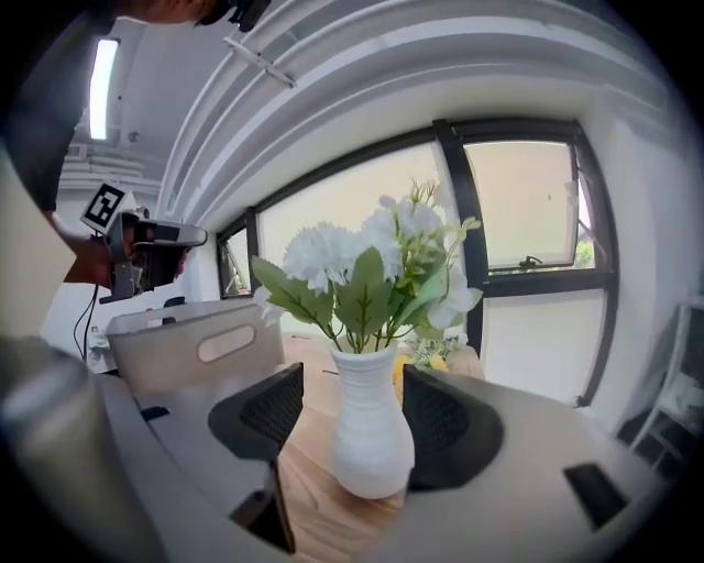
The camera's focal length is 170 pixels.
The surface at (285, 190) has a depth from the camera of 118.5 cm.
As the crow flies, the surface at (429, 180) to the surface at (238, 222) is 181.9 cm.
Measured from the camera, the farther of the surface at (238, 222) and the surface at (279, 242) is the surface at (238, 222).
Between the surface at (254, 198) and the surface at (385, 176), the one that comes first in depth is the surface at (385, 176).
